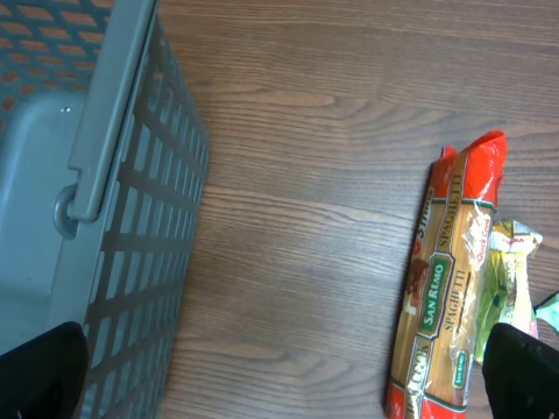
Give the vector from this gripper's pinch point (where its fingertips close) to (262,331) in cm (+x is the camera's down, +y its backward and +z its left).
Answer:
(9.6, -30.8, 1.7)

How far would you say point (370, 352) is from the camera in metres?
0.39

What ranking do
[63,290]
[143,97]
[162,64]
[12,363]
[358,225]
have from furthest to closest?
[358,225]
[162,64]
[143,97]
[63,290]
[12,363]

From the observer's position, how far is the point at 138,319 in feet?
0.84

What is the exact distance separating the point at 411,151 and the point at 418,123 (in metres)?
0.03

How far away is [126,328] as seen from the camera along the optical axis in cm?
23.6

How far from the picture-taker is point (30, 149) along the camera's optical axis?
1.415 feet

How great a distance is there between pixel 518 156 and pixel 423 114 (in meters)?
0.11

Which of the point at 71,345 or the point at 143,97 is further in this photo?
the point at 143,97

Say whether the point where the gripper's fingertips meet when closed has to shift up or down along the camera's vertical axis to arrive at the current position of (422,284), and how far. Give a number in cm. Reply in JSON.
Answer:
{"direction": "down", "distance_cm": 3.8}

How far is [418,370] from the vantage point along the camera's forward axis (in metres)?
0.34

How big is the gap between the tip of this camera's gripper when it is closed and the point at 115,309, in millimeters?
150

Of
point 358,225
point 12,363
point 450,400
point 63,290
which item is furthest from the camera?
point 358,225

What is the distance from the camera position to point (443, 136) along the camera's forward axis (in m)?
0.41

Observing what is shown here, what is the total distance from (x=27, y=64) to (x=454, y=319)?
1.552 ft

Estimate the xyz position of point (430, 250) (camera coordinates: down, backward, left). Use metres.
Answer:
(0.040, -0.365, -0.145)

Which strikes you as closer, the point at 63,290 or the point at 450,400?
the point at 63,290

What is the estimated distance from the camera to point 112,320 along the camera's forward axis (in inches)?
8.29

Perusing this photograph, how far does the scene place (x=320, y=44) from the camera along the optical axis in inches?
17.35

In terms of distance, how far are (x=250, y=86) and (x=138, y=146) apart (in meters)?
0.27

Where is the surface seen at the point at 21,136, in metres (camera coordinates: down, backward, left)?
(-0.084, -0.431, 0.297)

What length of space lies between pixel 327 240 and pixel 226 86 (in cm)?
21.3

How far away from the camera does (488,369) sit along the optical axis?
92 mm

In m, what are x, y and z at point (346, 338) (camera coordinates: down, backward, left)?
(0.135, -0.395, -0.070)

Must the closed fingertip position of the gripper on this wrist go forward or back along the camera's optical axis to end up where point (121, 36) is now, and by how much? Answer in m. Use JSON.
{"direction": "forward", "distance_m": 0.062}

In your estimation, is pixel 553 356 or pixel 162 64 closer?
pixel 553 356

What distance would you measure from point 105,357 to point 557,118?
1.580ft
